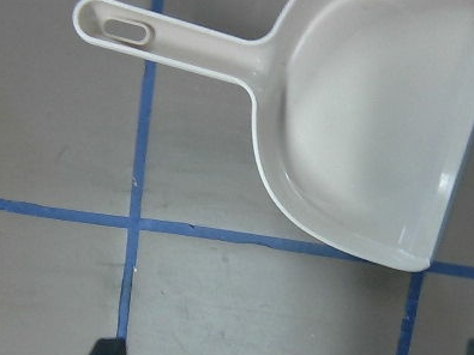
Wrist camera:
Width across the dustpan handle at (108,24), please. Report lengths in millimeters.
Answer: Just about 31 mm.
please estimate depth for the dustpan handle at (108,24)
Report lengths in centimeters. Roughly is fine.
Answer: Estimated at 39 cm.
